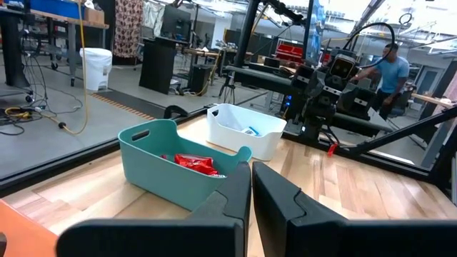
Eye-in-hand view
teleop here, will the white basket at <230, 118> fit between the pads at 10 centimeters open?
A) No
B) Yes
A)
Give me the depth of the white basket at <230, 118>.
A) 135.5 centimeters
B) 35.6 centimeters
C) 69.5 centimeters
C)
Tell me the distance from the viewpoint to the teal basket at <150, 140>.
A) 44.1 centimeters
B) 29.8 centimeters
A)
